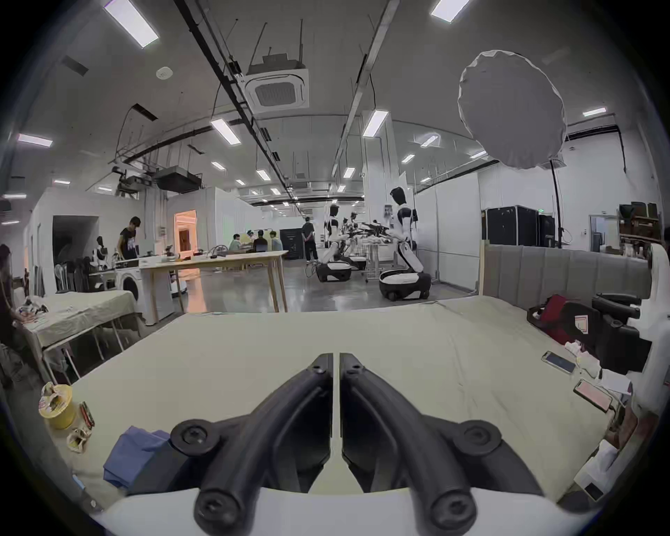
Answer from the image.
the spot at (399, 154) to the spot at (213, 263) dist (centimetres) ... 825
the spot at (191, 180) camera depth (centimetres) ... 516
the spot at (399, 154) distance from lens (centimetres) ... 719
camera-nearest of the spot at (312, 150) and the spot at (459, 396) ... spot at (459, 396)
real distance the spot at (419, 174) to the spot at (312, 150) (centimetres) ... 521
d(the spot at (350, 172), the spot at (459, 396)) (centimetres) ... 757
